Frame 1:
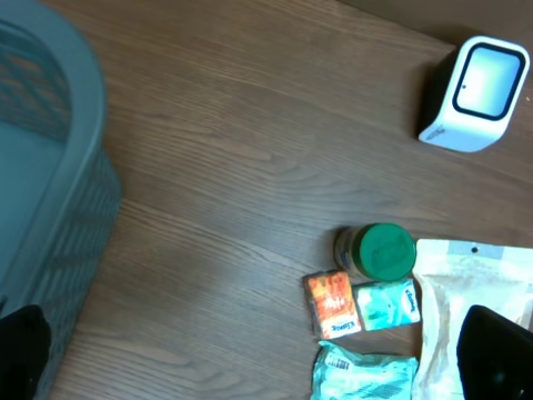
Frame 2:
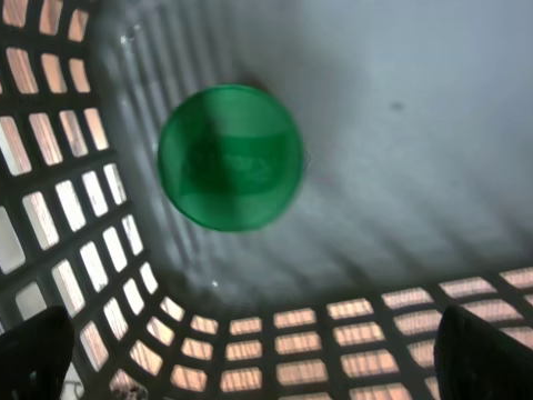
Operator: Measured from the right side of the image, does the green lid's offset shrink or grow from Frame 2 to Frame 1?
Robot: Shrink
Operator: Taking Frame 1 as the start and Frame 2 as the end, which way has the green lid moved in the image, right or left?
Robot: Left
